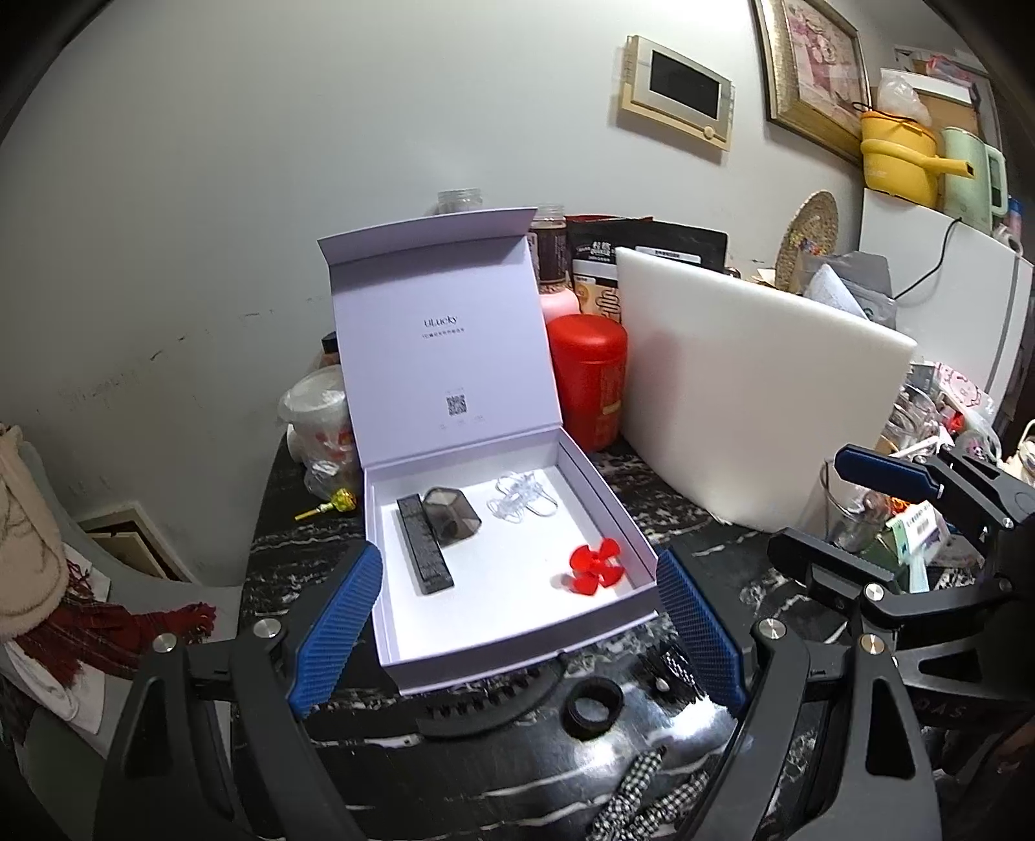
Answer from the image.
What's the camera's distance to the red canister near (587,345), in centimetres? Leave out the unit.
40.9
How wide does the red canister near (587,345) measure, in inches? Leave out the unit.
3.1
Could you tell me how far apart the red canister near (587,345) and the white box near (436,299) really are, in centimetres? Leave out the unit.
16.7
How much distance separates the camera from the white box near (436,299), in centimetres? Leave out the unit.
39.4
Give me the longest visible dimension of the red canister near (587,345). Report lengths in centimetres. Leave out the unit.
16.0
